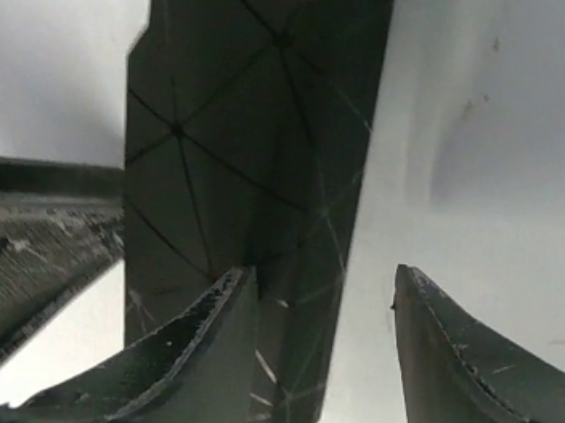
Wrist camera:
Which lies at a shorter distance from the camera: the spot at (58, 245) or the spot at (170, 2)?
the spot at (170, 2)
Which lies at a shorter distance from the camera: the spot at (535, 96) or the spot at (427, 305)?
the spot at (427, 305)
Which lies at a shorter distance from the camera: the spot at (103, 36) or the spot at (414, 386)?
the spot at (414, 386)
